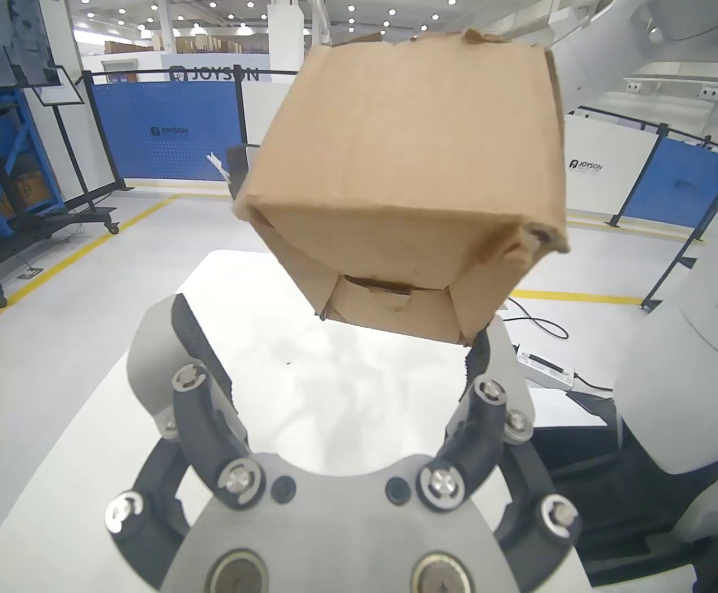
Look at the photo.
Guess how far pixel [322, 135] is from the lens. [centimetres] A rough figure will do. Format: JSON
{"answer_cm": 7}

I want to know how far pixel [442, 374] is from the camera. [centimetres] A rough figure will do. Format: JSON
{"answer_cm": 44}

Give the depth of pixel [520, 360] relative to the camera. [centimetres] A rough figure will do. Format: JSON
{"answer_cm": 118}

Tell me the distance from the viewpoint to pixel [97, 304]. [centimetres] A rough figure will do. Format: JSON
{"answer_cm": 139}

